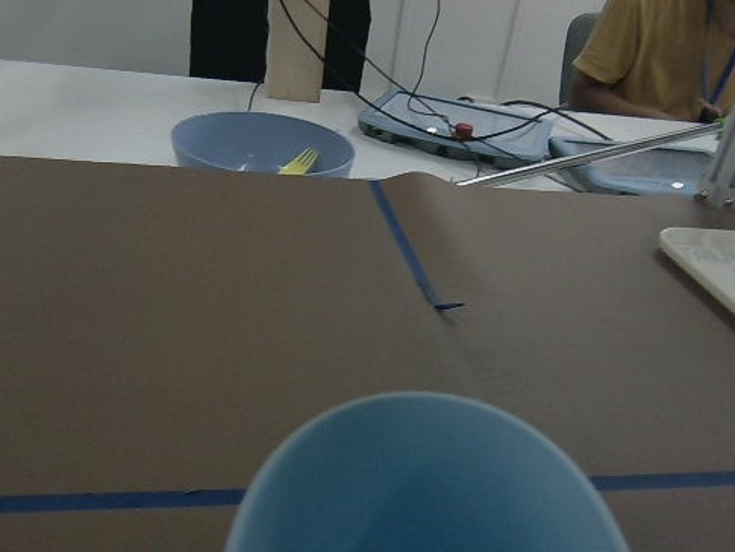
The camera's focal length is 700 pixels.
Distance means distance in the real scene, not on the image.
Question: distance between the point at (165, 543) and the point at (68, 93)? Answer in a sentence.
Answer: The distance of the point at (165, 543) from the point at (68, 93) is about 96.2 cm.

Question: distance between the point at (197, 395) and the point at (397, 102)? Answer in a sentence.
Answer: The distance of the point at (197, 395) from the point at (397, 102) is about 91.6 cm.

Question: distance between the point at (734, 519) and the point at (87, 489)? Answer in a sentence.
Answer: The distance of the point at (734, 519) from the point at (87, 489) is about 32.0 cm.

